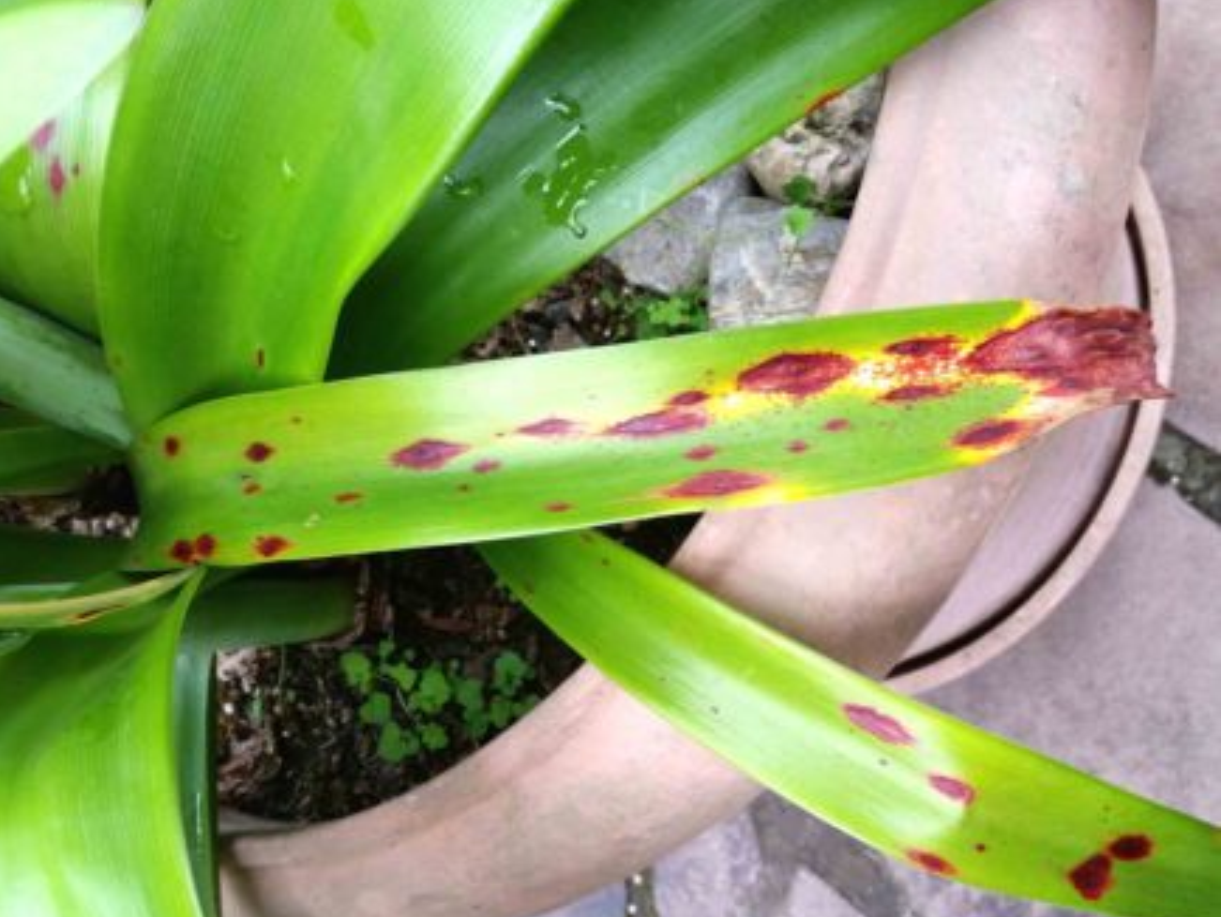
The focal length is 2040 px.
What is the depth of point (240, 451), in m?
0.640
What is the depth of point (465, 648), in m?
0.866
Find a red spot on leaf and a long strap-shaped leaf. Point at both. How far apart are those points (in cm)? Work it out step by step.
Red spot on leaf: at (1078, 353), depth ~ 56.9 cm
Long strap-shaped leaf: at (623, 428), depth ~ 59.0 cm
Offset in the image plane ~ 12.8 cm
Depth offset = 59.0 - 56.9 = 2.1 cm
Distance = sqrt(offset in the image plane**2 + depth offset**2) = sqrt(12.8**2 + 2.1**2) = 13.0 cm
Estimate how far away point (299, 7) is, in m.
0.568
